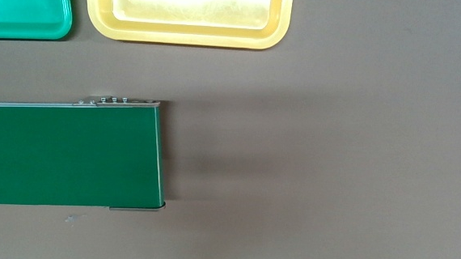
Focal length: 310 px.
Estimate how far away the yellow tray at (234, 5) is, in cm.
40.5
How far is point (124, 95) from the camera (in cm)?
47.4
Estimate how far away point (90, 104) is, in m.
0.413
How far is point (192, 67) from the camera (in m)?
0.456
